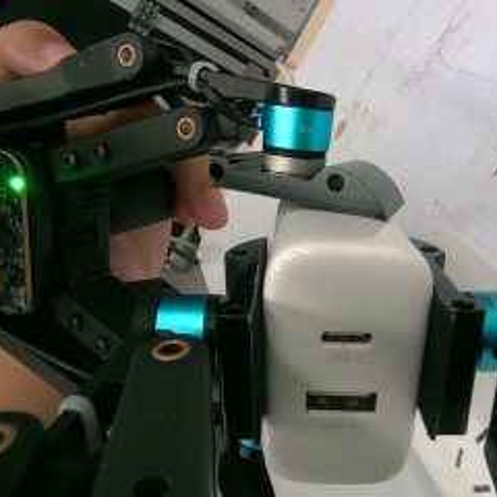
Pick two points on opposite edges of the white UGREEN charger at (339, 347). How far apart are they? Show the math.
Real span ≈ 2.9 cm
Endpoints: (265, 337), (421, 358)
Span in pixels = √((421 - 265)² + (358 - 337)²) = 157 px
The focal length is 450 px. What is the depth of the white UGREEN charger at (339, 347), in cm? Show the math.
Distance = focal length × real span / span in pixels = 450 × 2.9 / 157 = 8.3 cm
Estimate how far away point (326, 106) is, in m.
0.097
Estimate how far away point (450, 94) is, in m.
0.292
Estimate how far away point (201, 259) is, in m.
0.544
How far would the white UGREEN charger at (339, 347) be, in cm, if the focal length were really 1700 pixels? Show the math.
Distance = focal length × real span / span in pixels = 1700 × 2.9 / 157 = 31.4 cm
